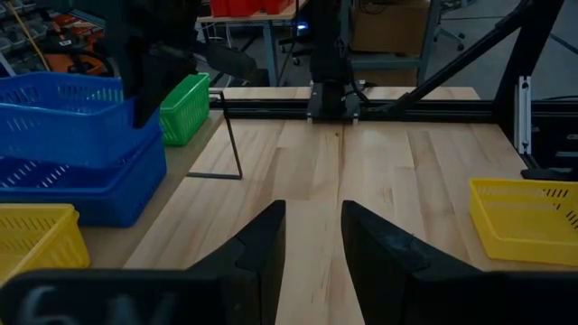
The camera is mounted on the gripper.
> Should the camera swing left or right to bring the green basket located at (185, 104) toward the centre of the view?
left
> If you had to point to where the green basket located at (185, 104) is, would you point left or right of centre?
left
